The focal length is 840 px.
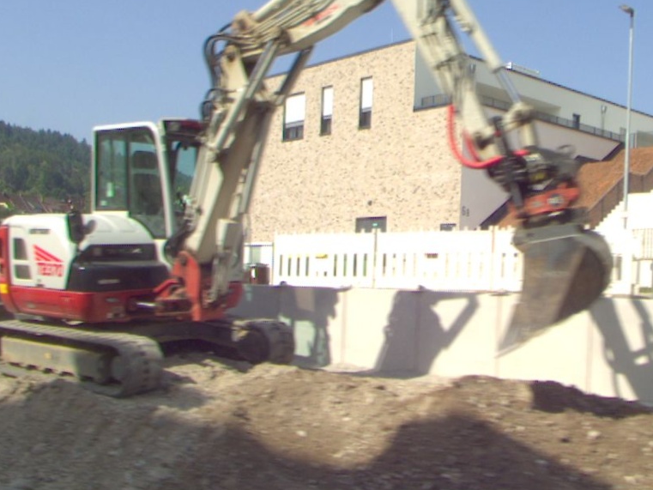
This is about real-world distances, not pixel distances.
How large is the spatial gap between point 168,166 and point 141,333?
1.65 meters

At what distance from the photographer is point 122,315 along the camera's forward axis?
329 inches

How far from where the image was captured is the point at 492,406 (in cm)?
627

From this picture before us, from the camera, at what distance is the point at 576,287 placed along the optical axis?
5.97m

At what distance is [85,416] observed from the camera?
7.42 m

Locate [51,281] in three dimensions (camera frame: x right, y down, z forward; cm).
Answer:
(-264, 35, 844)

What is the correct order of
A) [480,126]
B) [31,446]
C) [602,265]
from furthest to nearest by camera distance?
1. [31,446]
2. [480,126]
3. [602,265]

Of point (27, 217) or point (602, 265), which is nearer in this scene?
point (602, 265)

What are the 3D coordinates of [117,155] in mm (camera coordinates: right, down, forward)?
(-2198, -907, 9312)

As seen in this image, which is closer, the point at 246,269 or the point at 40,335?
the point at 40,335

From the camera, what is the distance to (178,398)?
7630 mm

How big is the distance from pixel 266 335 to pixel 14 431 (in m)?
2.57

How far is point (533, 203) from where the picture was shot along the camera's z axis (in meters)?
6.32

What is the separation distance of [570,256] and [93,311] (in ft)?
14.8

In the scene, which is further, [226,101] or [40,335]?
[40,335]

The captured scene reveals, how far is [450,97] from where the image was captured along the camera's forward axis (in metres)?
6.74

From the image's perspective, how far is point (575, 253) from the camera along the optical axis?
19.4 ft

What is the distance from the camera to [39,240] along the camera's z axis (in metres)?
8.56

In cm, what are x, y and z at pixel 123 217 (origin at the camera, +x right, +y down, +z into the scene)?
(-210, -27, 907)

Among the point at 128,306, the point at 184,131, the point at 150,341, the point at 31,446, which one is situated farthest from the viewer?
the point at 184,131

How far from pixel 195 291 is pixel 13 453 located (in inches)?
82.3

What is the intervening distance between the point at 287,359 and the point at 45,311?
2.44 metres

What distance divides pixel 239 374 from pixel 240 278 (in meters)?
1.40
